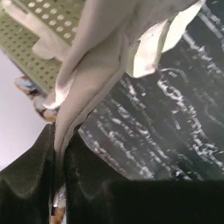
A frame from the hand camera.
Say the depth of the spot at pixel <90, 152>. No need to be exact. 10 cm
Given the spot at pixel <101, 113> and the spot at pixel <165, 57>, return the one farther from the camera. The spot at pixel <101, 113>
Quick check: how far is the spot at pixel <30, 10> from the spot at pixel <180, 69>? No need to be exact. 22 cm
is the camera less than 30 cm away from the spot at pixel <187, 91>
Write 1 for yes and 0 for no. 0
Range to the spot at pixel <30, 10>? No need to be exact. 38 cm
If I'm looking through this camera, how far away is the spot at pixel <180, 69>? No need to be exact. 39 cm
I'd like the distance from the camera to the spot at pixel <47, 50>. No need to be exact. 55 cm
